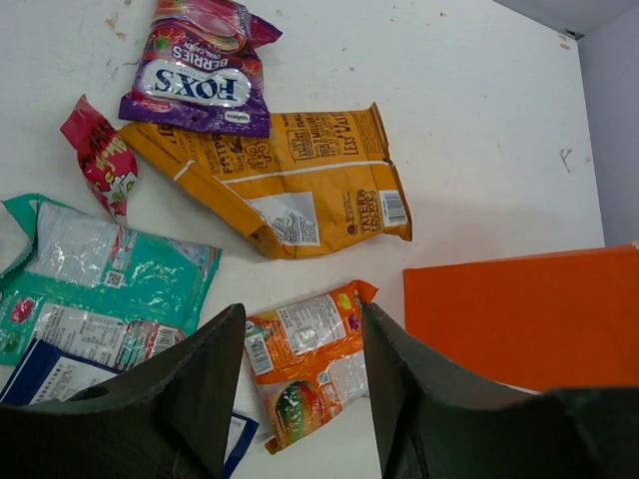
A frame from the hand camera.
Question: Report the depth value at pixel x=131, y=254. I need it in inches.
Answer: Somewhere near 12.5 inches.

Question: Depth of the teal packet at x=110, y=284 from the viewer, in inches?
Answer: 12.1 inches, roughly.

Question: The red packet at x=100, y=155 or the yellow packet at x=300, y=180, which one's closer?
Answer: Should be the red packet.

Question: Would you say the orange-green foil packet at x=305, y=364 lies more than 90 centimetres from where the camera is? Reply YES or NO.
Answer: NO

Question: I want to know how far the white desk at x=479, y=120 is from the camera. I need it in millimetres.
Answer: Approximately 592 millimetres.

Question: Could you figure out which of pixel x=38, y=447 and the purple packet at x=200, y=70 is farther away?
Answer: The purple packet at x=200, y=70, by depth.

